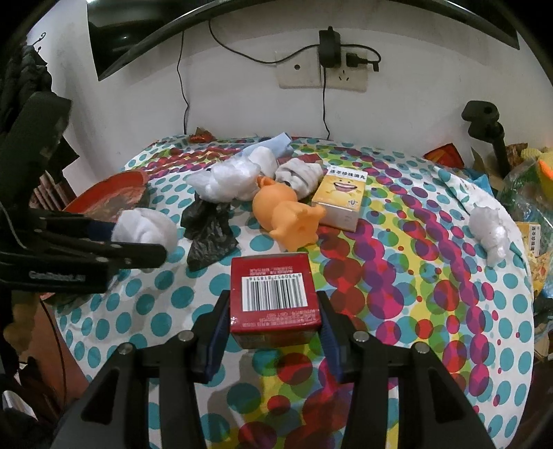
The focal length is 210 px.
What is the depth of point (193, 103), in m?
0.434
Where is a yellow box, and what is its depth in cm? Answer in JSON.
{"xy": [340, 192], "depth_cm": 21.9}
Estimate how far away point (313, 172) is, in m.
0.255
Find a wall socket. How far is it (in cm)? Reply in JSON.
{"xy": [346, 78], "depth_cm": 28.6}
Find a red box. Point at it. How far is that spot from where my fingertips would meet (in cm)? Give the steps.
Where the fingertips would meet: at (274, 297), depth ≈ 12.9 cm
Red box: at (273, 296), depth ≈ 10.2 cm
Ahead = object depth − fingertip depth = 10.2 − 12.9 = -2.7 cm
Right of the fingertips ≈ -0.1 cm
Down from the fingertips ≈ -0.8 cm
Straight-line distance = √(ahead² + right² + down²) = √((-2.7)² + (-0.1)² + (-0.8)²) = 2.8 cm
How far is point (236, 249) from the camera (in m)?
0.221
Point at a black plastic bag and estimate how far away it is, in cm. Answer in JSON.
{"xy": [204, 220], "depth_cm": 22.5}
